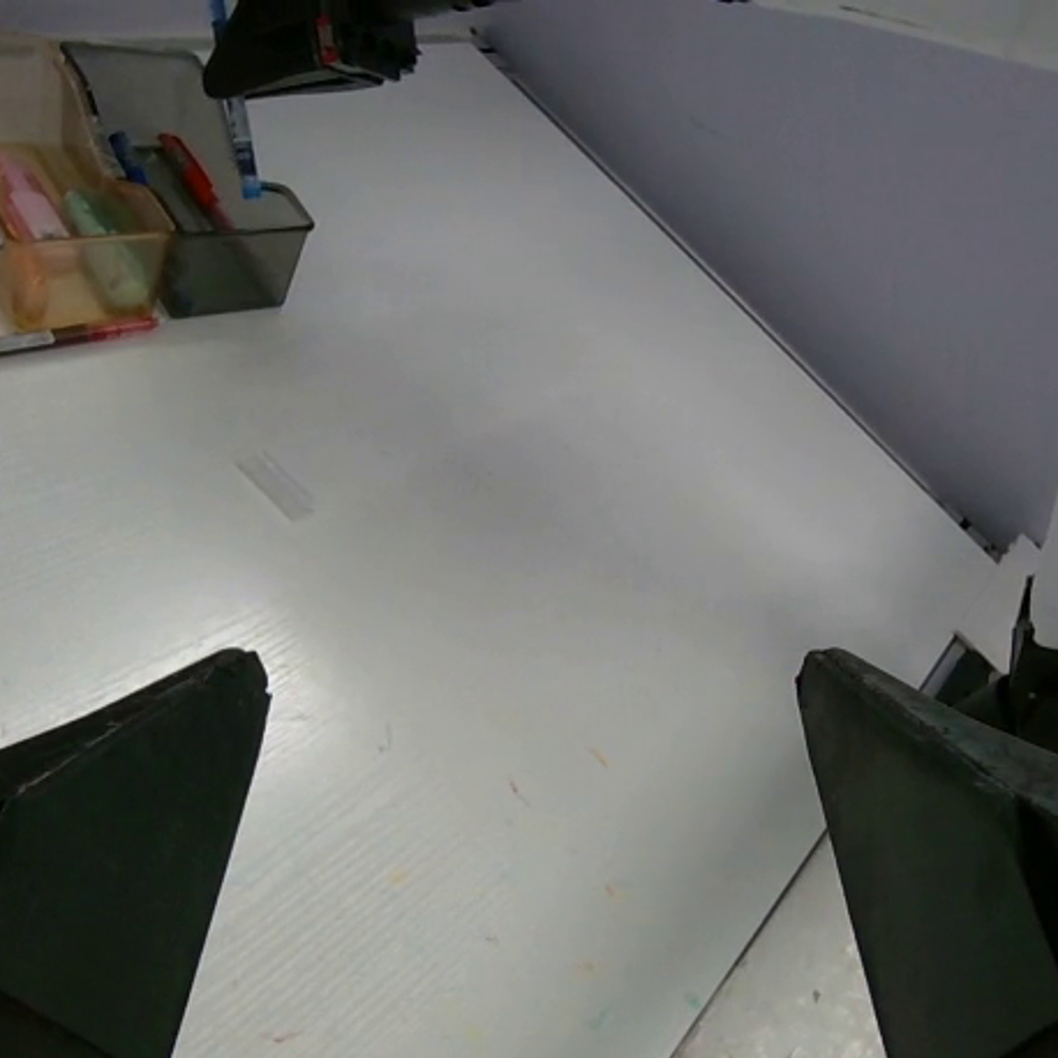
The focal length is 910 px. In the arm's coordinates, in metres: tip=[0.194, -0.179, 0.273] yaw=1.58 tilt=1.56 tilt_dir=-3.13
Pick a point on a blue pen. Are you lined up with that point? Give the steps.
Blue pen: pixel (239, 121)
Where the gripper would land if lowered vertically: (247, 1013)
Offset right in the image ≈ -0.108 m
Offset up in the image ≈ 0.395 m
Image right, in the arm's axes = (cos(yaw), sin(yaw)) = (cos(1.58), sin(1.58)) = (-0.009, 1.000)
Image up, in the arm's axes = (-sin(yaw), cos(yaw)) = (-1.000, -0.009)
Move = offset right × image right + offset up × image up = -0.108 × (-0.009, 1.000) + 0.395 × (-1.000, -0.009) = (-0.394, -0.112) m
New position = tip + move = (0.194, -0.179) + (-0.394, -0.112) = (-0.200, -0.291) m
Length of the move = √((-0.394)² + (-0.112)²) = 0.410 m
Lined up (within 0.02 m)? 0.410 ≥ 0.02, so no
